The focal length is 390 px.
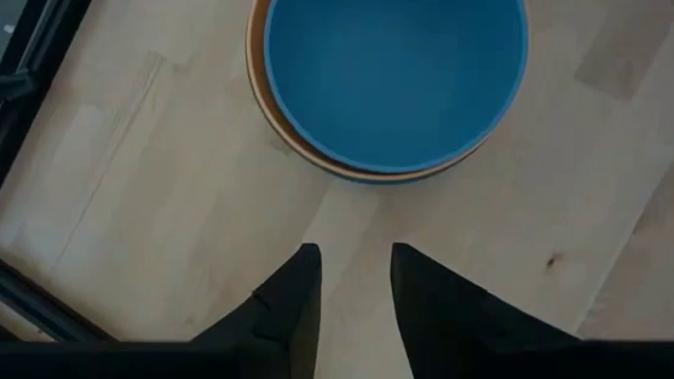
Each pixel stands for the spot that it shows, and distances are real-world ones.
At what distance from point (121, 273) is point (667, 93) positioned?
18.60 inches

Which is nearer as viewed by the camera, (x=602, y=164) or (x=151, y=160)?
(x=602, y=164)

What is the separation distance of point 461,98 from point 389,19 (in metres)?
0.067

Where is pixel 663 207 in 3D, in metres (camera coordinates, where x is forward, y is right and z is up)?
(0.291, 0.239, -0.013)

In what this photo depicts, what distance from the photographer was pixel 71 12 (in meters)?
0.370

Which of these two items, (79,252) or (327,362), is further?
(79,252)

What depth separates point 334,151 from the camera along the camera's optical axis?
8.86 inches

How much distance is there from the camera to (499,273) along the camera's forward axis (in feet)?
1.000

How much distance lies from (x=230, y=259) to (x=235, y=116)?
4.97 inches

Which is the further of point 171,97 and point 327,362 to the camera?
point 171,97

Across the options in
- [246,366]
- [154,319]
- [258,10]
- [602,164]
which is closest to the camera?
[246,366]

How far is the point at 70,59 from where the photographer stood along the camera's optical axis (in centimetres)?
37.9

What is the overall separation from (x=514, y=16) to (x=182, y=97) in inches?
10.93

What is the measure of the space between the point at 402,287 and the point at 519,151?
0.832ft

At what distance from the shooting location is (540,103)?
0.309m

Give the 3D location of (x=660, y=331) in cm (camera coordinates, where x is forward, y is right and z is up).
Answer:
(28.7, 23.4, -10.3)

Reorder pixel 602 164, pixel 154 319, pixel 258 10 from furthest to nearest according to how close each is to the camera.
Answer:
pixel 154 319 > pixel 602 164 > pixel 258 10

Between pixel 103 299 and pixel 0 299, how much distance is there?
0.327 feet

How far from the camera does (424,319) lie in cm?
8.2

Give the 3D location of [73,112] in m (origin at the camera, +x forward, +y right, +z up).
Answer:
(0.375, -0.259, 0.076)

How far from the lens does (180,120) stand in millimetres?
356

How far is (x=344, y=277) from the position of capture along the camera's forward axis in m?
0.323

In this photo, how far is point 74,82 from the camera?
37.7 cm
